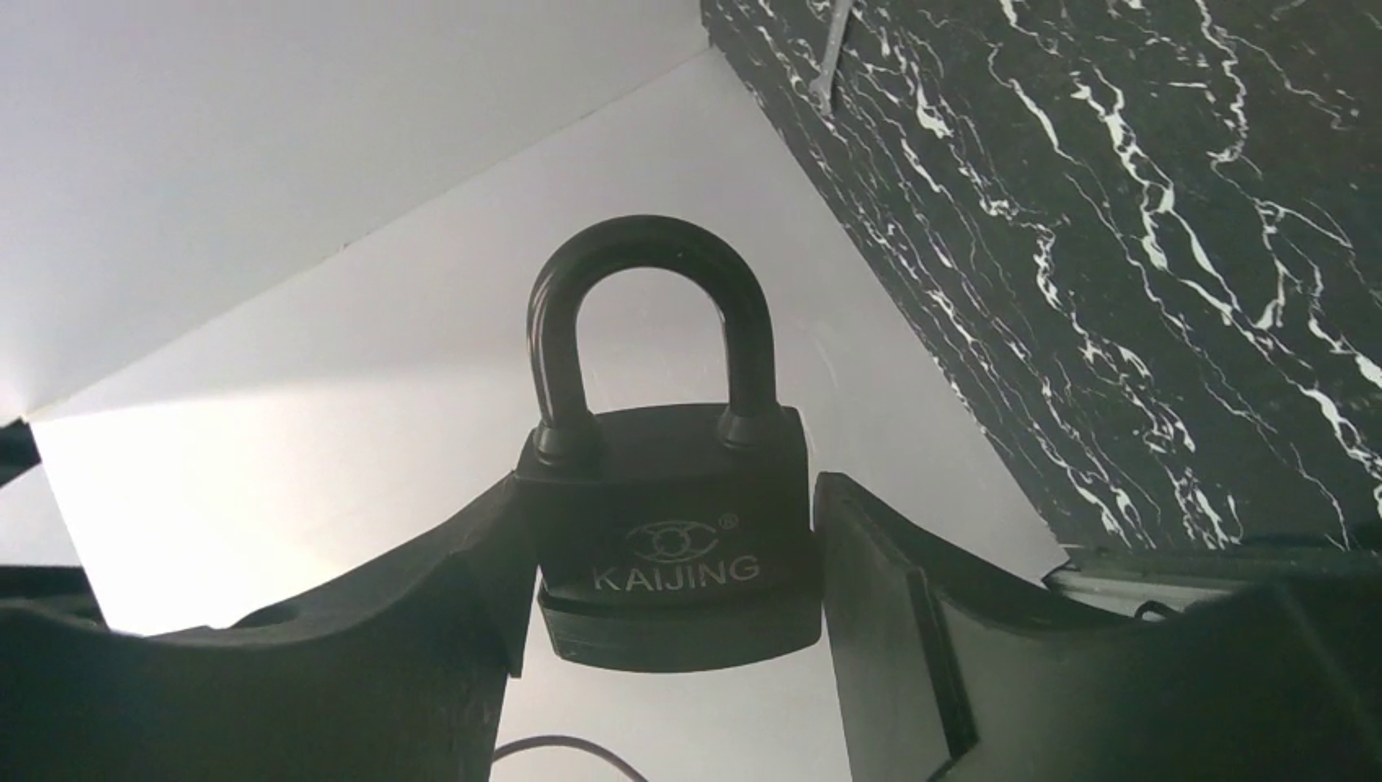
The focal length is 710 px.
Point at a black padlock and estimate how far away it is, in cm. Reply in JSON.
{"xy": [664, 500], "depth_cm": 13.1}
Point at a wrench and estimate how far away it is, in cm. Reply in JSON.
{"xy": [822, 82], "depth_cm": 62.3}
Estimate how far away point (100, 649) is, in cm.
4.1
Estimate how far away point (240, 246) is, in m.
0.776
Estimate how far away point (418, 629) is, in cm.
8.0
